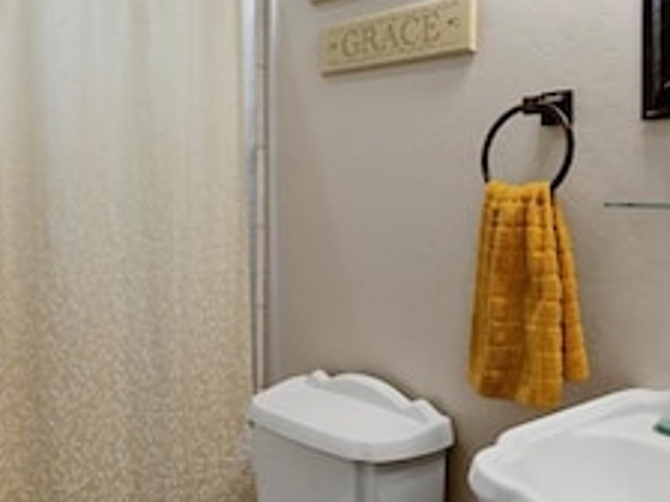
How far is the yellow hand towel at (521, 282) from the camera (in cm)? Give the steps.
Edge pixels: (535, 181), (526, 407)
Real size ≈ 36.3 cm
Apparent size = √((535 − 526)² + (407 − 181)²) = 226 px
Focal length ≈ 790 px
Distance from the camera = focal length × real size ÷ apparent size = 790 × 36.3 ÷ 226 = 126.9 cm
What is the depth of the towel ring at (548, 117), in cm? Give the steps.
Edge pixels: (552, 90), (552, 193)
Real size ≈ 17.3 cm
Apparent size = 193 − 90 = 103 px
Distance from the camera = focal length × real size ÷ apparent size = 790 × 17.3 ÷ 103 = 132.7 cm
